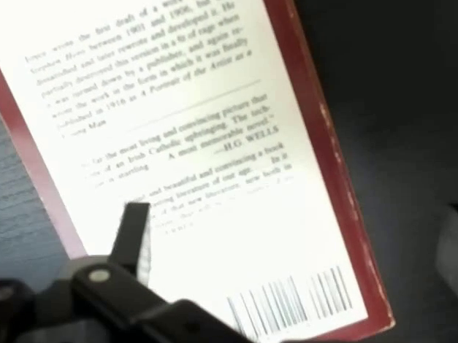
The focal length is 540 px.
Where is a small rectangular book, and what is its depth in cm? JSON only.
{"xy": [121, 6], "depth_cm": 19.4}
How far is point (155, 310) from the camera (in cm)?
9.7
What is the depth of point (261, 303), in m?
0.224
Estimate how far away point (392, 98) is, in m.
0.199
